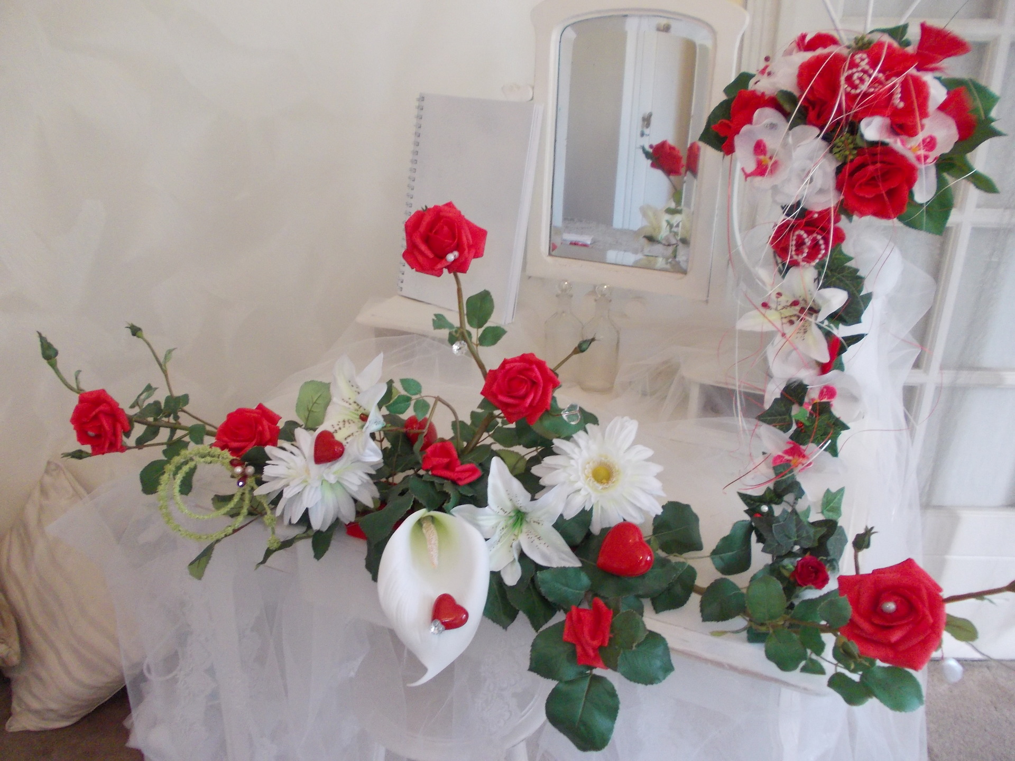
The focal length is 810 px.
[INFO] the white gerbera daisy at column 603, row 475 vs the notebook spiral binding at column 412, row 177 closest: the white gerbera daisy
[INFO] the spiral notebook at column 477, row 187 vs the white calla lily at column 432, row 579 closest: the white calla lily
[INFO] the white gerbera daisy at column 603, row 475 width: 4.3 in
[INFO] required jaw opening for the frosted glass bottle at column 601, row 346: 1.9 in
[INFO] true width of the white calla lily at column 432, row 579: 3.5 in
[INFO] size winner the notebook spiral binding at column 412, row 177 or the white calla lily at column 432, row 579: the notebook spiral binding
